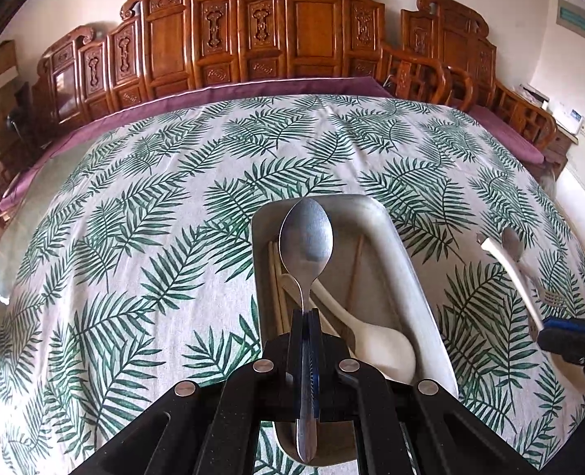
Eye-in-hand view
How far from the camera would you say pixel (400, 123) is? Answer in centimeters. around 46.7 centimetres
Give the depth of pixel (409, 396) relative to the camera. Answer in centimeters. around 6.3 centimetres
Can you tell me whether pixel (466, 341) or pixel (317, 357) is closer to the camera? pixel (317, 357)
